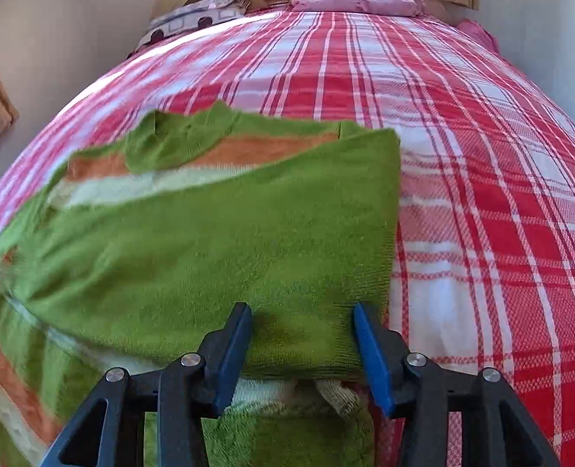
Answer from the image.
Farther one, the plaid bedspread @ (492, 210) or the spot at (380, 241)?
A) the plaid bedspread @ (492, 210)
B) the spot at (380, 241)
A)

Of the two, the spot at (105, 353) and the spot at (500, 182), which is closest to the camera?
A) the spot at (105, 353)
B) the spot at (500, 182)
A)

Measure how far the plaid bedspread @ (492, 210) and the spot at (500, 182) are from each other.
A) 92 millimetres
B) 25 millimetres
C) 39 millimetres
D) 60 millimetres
C)

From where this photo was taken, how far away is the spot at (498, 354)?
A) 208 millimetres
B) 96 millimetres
B)

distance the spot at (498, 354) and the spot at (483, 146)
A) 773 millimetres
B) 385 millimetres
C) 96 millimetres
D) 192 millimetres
D)

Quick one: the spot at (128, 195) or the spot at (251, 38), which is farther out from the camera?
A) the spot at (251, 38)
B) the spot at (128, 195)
A)

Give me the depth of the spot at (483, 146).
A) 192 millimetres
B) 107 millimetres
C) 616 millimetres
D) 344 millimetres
A)

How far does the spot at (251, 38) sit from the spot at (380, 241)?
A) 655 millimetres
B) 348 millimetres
A)

